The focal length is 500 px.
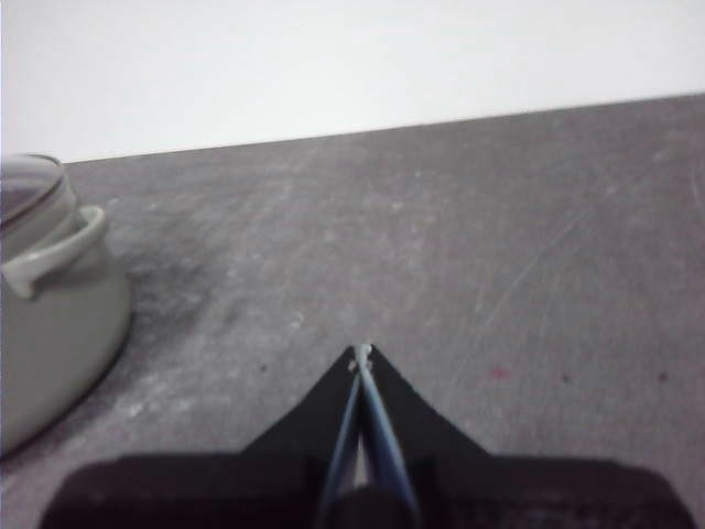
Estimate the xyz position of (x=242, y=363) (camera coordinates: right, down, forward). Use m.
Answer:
(-0.085, 0.072, 0.358)

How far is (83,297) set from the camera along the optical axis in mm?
329

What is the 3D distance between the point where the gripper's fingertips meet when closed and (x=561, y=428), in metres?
0.184

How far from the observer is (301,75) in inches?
29.95

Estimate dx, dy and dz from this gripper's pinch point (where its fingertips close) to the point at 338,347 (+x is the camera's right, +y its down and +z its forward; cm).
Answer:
(-1.6, 3.5, 22.1)

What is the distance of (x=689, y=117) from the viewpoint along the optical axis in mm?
607

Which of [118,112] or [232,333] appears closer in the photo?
[232,333]

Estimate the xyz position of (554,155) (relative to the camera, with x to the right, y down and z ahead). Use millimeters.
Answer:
(222, -123, 572)

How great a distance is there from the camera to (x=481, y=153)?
0.616 m

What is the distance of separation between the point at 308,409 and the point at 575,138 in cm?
60.9

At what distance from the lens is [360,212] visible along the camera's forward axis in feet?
1.758

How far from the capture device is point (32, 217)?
0.298 metres

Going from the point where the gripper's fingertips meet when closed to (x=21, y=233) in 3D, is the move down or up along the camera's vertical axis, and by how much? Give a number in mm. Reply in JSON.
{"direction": "up", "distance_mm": 43}

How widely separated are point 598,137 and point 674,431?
1.429ft

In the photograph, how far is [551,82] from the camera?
70.1cm

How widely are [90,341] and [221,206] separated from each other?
0.306 m

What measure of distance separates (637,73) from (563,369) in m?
0.551

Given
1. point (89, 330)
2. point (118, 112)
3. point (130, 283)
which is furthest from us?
point (118, 112)

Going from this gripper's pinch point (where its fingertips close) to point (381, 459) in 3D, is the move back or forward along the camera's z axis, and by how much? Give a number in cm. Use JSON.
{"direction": "back", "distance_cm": 3.6}

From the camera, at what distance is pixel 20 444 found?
1.010ft

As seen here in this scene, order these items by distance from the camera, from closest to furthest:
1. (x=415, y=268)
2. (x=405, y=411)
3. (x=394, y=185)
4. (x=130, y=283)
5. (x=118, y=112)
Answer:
(x=405, y=411) → (x=415, y=268) → (x=130, y=283) → (x=394, y=185) → (x=118, y=112)

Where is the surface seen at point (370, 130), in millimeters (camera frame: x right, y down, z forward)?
(15, -209, 785)

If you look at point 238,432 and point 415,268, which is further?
point 415,268

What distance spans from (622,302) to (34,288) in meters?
0.374

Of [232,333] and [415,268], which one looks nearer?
[232,333]

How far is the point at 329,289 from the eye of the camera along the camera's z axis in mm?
420

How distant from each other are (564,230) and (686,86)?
410 mm
